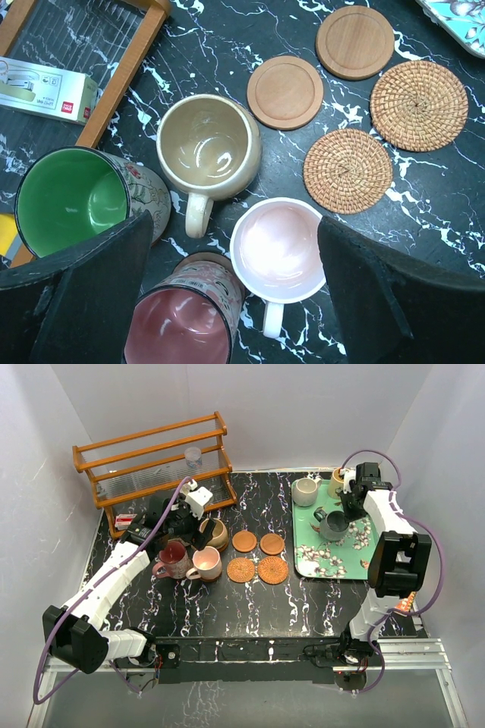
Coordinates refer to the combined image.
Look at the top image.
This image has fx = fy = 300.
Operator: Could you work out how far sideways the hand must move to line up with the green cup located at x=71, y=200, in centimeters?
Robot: left by 17.2 centimeters
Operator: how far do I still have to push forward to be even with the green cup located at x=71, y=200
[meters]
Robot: 0.103 meters
